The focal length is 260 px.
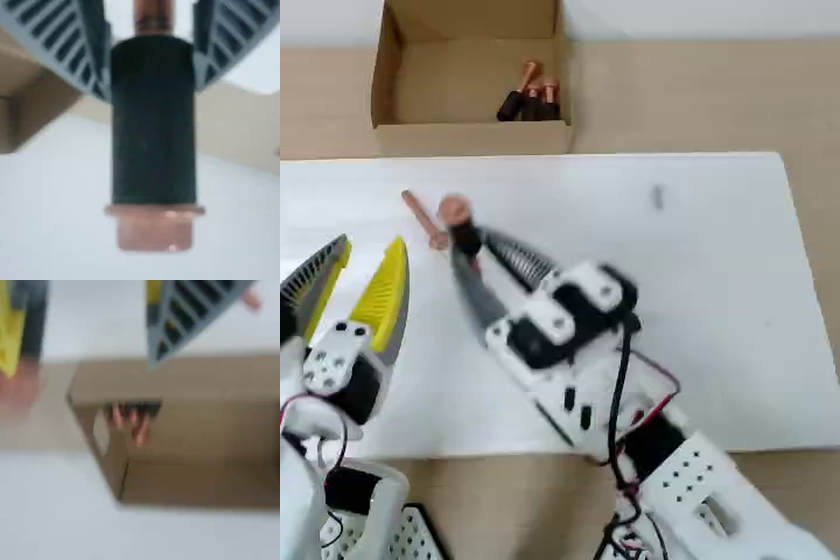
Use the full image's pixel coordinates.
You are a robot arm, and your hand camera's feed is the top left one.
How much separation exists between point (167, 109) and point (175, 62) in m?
0.019

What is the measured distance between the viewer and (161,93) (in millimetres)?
98

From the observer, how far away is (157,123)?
3.82 inches

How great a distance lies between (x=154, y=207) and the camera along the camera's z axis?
94 millimetres

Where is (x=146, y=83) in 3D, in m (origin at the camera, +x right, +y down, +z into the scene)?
(0.002, -0.021, 0.098)

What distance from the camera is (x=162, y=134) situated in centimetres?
9.7

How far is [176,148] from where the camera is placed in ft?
0.327

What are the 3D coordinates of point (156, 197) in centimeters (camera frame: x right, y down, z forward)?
(0.6, 2.1, 9.4)

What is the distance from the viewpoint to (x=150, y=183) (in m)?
0.094

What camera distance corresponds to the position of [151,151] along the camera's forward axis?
9.6cm

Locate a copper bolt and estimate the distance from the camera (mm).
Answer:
[152,229], 97 mm

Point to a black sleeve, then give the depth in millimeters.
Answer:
(152, 122), 97 millimeters

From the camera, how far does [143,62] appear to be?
9.9 centimetres
